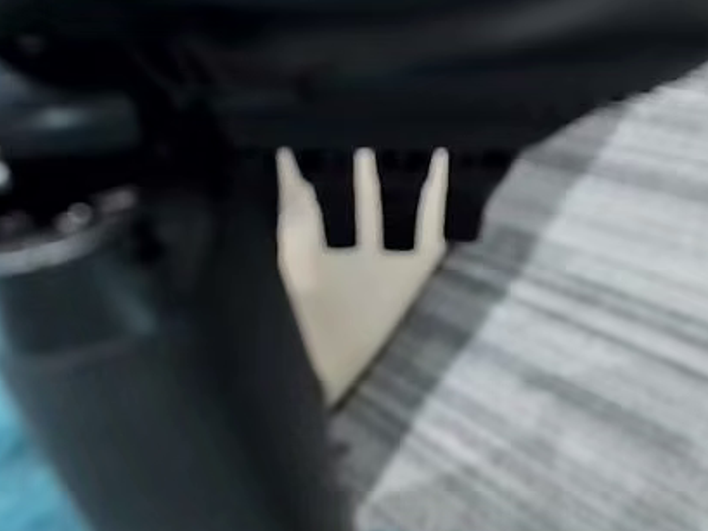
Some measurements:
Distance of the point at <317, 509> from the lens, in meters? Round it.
Roughly 0.08 meters from the viewpoint.
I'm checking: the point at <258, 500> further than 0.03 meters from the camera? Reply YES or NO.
YES
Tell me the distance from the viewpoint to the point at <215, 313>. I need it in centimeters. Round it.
I'd estimate 6 centimeters.
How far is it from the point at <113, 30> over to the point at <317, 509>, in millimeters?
It comes to 69 millimeters.
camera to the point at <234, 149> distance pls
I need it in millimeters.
Around 69 millimeters.
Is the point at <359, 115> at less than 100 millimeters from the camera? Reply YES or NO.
YES
